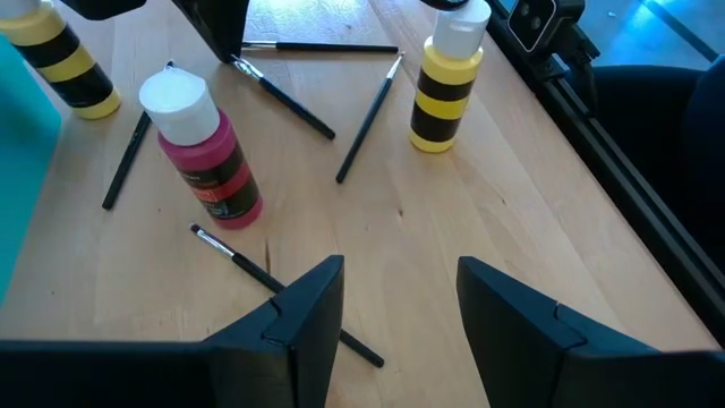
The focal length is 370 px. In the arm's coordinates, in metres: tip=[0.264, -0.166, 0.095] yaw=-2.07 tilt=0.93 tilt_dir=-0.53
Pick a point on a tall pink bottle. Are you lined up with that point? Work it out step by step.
Tall pink bottle: at (197, 136)
Where the gripper would land if lowered vertically: (377, 349)
Error right in the image ≈ -0.085 m
Error up in the image ≈ 0.070 m
Image right, in the arm's axes = (cos(yaw), sin(yaw)) = (cos(-2.07), sin(-2.07)) = (-0.479, -0.878)
Image up, in the arm's axes = (-sin(yaw), cos(yaw)) = (0.878, -0.479)
Move = error right × image right + error up × image up = -0.085 × (-0.479, -0.878) + 0.070 × (0.878, -0.479) = (0.102, 0.041) m
Goal = tip + move = (0.264, -0.166) + (0.102, 0.041) = (0.366, -0.125) m
Distance to move = √(0.102² + 0.041²) = 0.110 m
Lined up (within 0.02 m)? 0.110 ≥ 0.02, so no
